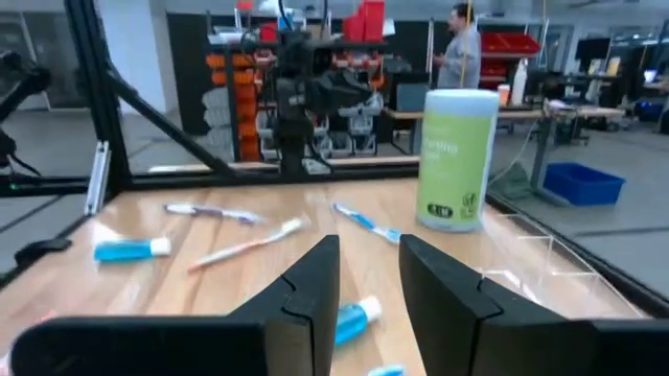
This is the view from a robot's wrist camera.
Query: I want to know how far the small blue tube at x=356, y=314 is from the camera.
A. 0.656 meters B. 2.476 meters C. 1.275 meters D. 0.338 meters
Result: D
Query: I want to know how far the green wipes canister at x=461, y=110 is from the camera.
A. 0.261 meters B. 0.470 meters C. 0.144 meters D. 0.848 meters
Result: B
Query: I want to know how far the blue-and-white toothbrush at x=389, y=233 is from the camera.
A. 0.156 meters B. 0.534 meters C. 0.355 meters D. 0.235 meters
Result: B
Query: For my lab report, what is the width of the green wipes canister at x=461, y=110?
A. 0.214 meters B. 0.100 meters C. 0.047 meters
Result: B
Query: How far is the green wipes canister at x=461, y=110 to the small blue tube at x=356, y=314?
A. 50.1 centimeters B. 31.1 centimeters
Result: B
